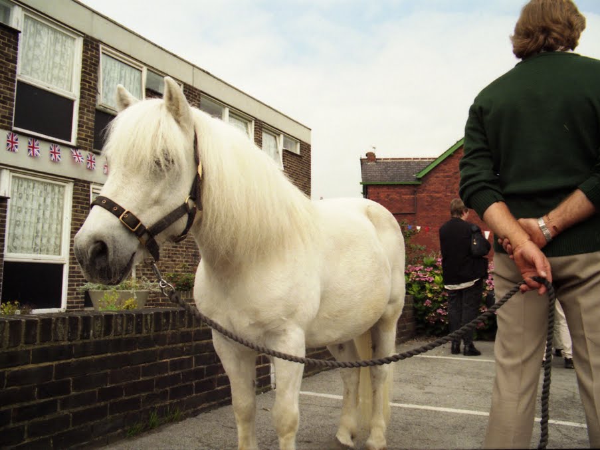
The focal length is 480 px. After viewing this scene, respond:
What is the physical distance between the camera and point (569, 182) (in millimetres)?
1638

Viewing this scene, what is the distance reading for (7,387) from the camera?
2673 millimetres

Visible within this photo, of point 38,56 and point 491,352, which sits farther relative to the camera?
point 38,56

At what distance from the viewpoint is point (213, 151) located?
88.0 inches

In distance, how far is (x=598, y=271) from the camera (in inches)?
62.0

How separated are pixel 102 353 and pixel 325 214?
1.78 m

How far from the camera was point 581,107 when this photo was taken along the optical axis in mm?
1616

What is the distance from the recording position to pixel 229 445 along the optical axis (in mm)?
3300

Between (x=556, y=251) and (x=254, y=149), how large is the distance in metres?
1.47

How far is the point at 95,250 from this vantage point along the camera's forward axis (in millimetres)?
1858

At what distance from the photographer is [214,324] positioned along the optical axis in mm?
2232

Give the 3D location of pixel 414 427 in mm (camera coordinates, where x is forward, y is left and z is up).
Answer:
(3803, -919, -1621)

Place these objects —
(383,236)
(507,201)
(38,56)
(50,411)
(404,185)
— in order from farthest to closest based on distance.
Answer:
(404,185) → (38,56) → (383,236) → (50,411) → (507,201)

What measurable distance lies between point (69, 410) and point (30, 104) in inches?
335

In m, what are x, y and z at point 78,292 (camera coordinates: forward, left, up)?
(9.99, 4.59, -1.41)

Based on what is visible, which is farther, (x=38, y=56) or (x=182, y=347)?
(x=38, y=56)

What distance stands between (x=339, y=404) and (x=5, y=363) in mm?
2886

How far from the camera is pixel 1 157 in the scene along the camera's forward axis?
29.6 ft

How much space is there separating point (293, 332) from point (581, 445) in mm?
2500

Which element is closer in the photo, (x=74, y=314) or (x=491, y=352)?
(x=74, y=314)

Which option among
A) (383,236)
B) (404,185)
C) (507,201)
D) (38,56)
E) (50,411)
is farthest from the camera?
(404,185)

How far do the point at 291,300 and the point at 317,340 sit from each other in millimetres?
494

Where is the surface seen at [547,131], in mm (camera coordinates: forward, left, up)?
(1665, -869, 329)
